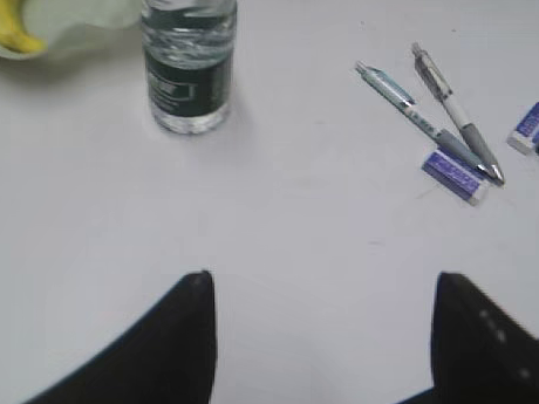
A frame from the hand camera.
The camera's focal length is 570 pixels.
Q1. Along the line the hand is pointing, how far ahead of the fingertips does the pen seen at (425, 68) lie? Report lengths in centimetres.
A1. About 38.6 centimetres, forward only.

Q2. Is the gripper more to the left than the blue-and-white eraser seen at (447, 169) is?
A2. Yes.

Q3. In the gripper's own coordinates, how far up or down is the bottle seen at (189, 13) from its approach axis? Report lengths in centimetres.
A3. The up/down move of the end effector in its own frame that lines it up with the bottle seen at (189, 13) is 3.6 centimetres up.

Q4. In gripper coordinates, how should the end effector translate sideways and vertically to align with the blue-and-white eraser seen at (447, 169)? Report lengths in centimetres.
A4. Shift 9.8 centimetres to the right and 8.6 centimetres down.

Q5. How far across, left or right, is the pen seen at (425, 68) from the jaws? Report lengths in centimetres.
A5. Roughly 9.3 centimetres to the right.

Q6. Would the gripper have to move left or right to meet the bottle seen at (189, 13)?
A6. The answer is left.

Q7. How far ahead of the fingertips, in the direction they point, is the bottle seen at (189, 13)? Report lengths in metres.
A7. 0.236 metres in the pointing direction.

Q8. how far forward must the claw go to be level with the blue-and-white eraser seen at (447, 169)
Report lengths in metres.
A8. 0.303 metres or so.

